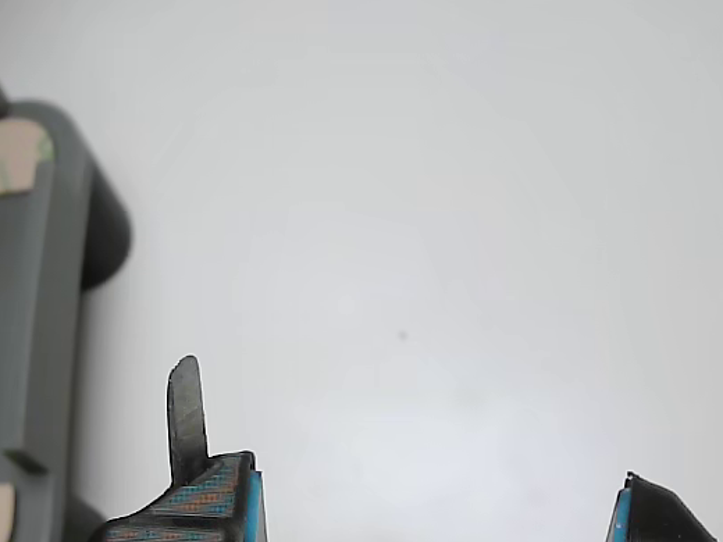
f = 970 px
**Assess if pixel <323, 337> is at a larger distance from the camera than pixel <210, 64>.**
nope

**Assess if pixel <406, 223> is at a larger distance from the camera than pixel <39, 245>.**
yep

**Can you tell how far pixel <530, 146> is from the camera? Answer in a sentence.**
The distance from the camera to pixel <530, 146> is 33 cm.

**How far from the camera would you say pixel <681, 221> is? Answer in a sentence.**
The picture puts pixel <681, 221> at a depth of 31 cm.

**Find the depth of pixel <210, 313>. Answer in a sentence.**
Measured from the camera, pixel <210, 313> is 32 cm away.

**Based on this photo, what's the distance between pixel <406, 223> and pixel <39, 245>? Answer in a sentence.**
The direct distance between pixel <406, 223> and pixel <39, 245> works out to 13 cm.

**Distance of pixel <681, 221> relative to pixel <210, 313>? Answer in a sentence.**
The real-world distance between pixel <210, 313> and pixel <681, 221> is approximately 16 cm.

